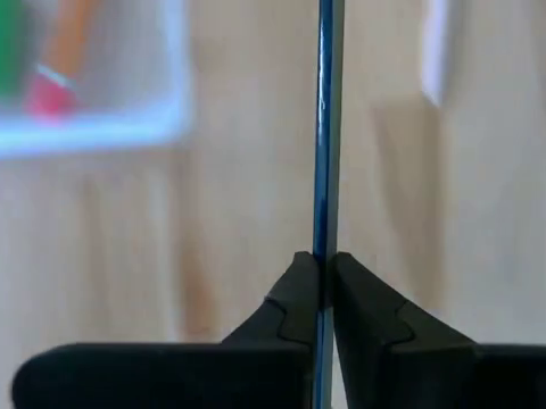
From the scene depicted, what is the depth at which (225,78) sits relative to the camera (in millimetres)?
172

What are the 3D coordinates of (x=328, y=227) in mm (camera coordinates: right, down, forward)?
(15, 6, 102)

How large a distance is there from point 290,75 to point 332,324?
12.0cm

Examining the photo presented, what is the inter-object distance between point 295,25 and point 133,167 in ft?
0.328

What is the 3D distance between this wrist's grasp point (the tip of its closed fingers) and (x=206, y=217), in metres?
0.075

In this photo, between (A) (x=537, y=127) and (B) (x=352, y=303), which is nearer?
(B) (x=352, y=303)

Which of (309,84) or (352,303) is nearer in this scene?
(352,303)

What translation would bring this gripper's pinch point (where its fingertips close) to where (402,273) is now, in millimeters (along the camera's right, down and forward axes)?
(40, 11, 53)

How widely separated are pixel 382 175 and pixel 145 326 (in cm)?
12.4

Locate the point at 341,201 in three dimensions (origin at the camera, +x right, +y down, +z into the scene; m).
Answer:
(0.031, -0.001, 0.165)

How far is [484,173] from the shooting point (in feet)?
0.540

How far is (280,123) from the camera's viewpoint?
16.9 centimetres

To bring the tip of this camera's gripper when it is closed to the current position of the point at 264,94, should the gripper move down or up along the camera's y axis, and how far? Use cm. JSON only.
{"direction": "up", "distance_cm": 7.1}

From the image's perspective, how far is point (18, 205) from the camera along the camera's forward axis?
168mm

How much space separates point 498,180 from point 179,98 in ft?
0.500

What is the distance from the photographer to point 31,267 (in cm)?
16.5

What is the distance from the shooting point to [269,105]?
0.559ft

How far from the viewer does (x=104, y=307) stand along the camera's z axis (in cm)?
16.3

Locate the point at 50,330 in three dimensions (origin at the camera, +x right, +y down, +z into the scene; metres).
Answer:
(-0.095, 0.054, 0.162)

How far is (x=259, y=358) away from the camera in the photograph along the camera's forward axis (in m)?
0.035

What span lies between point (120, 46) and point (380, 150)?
0.425 feet

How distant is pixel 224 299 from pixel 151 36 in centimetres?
12.5

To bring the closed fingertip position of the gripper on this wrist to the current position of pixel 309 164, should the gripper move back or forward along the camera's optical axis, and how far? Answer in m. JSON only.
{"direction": "forward", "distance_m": 0.059}

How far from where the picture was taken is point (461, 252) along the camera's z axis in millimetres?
161
